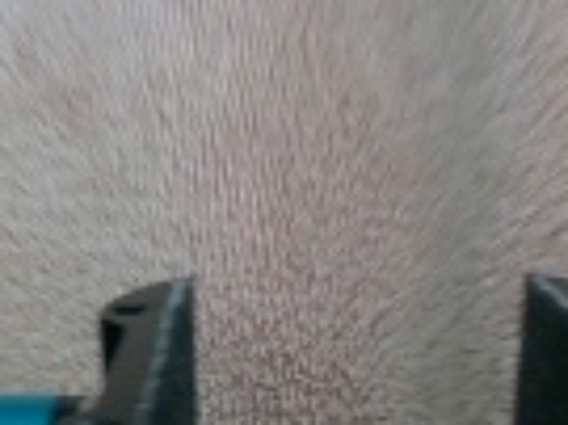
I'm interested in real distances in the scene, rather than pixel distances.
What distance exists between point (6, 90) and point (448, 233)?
0.324 feet

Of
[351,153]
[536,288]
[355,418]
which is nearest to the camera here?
[536,288]

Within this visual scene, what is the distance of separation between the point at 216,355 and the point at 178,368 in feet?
0.245

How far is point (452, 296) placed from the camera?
16.8cm

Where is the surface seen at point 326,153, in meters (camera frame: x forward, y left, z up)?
(0.185, -0.008, 0.011)

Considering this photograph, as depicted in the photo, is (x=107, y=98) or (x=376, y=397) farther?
(x=107, y=98)

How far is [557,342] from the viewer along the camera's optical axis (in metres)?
0.097

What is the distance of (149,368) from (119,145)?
11.2cm

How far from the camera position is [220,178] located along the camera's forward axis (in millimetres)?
184

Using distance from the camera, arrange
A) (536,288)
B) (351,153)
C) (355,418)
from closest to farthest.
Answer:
(536,288)
(355,418)
(351,153)

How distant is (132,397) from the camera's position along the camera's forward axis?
7.8cm

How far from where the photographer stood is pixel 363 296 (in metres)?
0.172

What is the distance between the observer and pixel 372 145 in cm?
18.5

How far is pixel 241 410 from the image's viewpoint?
16.2cm

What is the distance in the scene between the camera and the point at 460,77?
0.186 metres

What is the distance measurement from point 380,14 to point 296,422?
0.287ft

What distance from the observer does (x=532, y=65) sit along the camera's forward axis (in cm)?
18.2

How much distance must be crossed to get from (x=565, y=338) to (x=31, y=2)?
0.154 metres

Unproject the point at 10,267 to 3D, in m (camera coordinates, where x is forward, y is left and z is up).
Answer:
(0.181, 0.055, -0.011)

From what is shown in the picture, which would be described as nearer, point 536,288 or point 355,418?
point 536,288

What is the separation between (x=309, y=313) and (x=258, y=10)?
69mm

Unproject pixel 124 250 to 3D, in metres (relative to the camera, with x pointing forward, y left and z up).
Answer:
(0.180, 0.031, -0.008)
